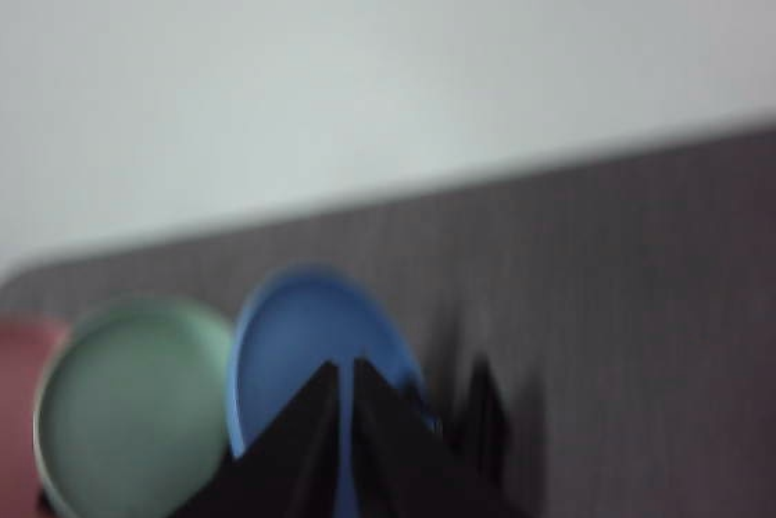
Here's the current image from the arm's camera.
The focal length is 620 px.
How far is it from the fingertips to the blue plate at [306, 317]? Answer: 29.9 cm
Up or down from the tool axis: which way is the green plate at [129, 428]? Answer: down
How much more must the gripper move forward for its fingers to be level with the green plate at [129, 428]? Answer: 26.4 cm
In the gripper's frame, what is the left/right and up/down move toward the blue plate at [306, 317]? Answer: 2.5 cm left / 13.4 cm down
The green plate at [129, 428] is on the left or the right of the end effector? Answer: left
